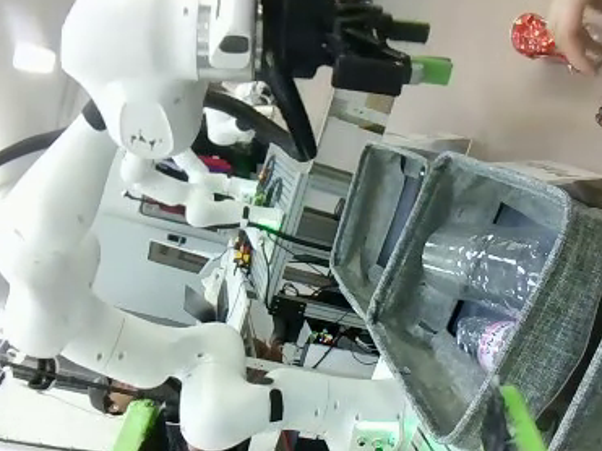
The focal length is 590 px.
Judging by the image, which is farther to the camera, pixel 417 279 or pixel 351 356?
pixel 351 356

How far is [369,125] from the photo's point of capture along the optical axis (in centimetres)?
249.4

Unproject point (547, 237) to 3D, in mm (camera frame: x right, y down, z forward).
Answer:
(241, 10, 541)

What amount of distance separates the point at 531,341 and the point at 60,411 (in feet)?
12.688

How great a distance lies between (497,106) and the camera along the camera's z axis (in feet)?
2.336

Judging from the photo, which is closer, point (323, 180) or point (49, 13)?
point (323, 180)

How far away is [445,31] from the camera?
0.934 meters

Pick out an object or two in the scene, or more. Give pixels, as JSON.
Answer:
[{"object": "red can", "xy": [537, 34]}]

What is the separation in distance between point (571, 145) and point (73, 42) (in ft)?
1.581

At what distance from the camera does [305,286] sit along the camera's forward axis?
101.82 inches

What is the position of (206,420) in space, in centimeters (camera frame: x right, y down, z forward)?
(-15.8, 32.6, 93.9)

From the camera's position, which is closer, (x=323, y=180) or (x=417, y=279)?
(x=417, y=279)

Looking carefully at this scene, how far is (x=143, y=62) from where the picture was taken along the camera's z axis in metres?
0.472

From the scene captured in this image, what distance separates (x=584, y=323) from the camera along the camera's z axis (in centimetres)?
39.5

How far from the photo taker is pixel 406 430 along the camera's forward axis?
961 millimetres

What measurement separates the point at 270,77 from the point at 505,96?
0.359 meters

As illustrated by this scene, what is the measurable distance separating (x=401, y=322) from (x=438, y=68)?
0.320m

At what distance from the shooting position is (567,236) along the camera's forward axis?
382 mm
